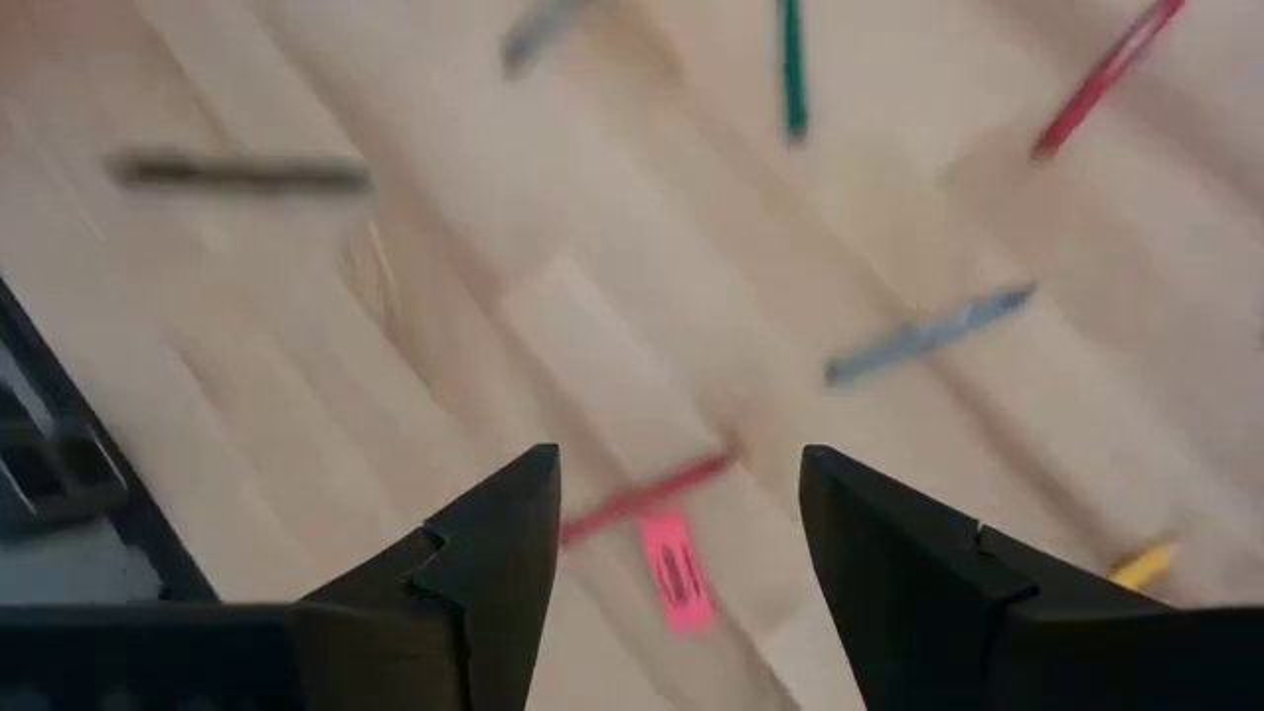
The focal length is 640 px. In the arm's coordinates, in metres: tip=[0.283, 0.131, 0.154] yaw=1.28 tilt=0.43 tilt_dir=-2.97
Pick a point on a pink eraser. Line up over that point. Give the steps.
Pink eraser: at (664, 526)
Going straight down, the gripper lands at: (728, 410)
Gap right in the image ~ -0.028 m
Gap up in the image ~ -0.050 m
Image right, in the arm's axes = (cos(yaw), sin(yaw)) = (cos(1.28), sin(1.28)) = (0.287, 0.958)
Image up, in the arm's axes = (-sin(yaw), cos(yaw)) = (-0.958, 0.287)
Move = gap right * image right + gap up * image up = -0.028 * (0.287, 0.958) + (-0.050) * (-0.958, 0.287) = (0.040, -0.041) m
New position = tip + move = (0.283, 0.131) + (0.040, -0.041) = (0.323, 0.090) m
Length of the move = sqrt(0.040**2 + (-0.041)**2) = 0.057 m
Already lined up (within 0.02 m)? 0.057 >= 0.02, so no
